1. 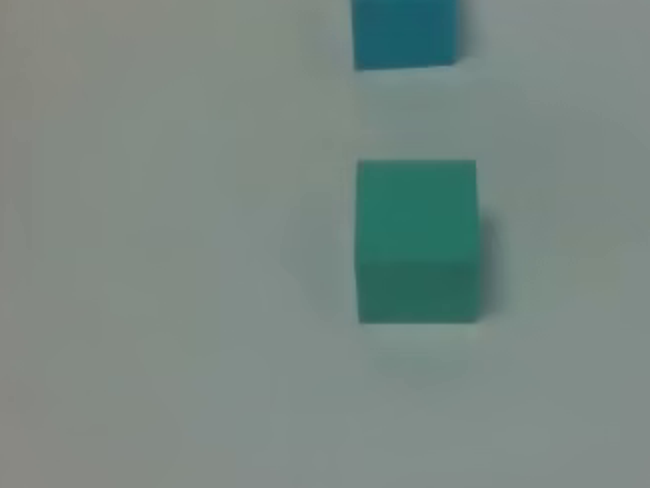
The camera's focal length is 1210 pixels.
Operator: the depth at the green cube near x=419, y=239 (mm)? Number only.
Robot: 389
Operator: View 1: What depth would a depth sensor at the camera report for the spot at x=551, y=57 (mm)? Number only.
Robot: 486
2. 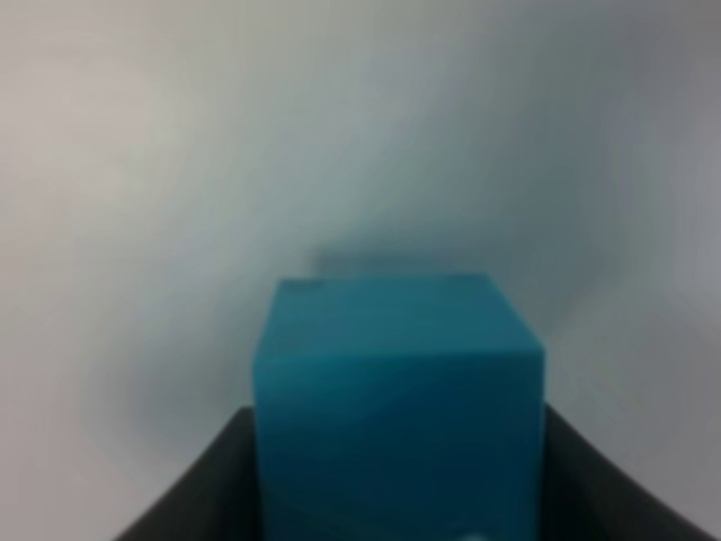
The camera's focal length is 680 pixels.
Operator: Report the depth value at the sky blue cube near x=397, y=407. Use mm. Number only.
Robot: 104
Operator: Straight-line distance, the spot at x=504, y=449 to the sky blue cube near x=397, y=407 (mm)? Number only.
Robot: 18
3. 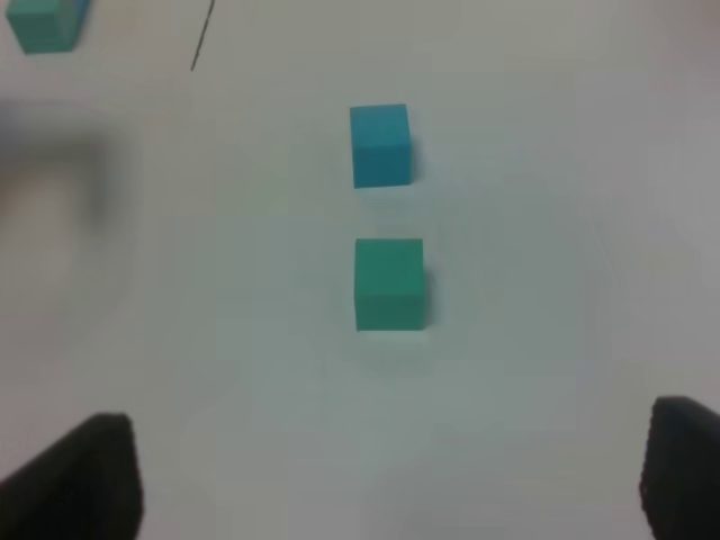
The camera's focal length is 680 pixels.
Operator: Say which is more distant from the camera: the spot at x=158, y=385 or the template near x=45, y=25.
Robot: template near x=45, y=25
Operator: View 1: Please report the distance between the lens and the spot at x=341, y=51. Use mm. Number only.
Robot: 492
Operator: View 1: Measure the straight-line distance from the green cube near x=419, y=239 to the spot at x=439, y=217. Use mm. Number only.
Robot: 11
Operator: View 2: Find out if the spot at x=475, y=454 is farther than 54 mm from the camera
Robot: Yes.
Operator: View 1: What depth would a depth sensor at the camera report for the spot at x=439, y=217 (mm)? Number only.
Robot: 394
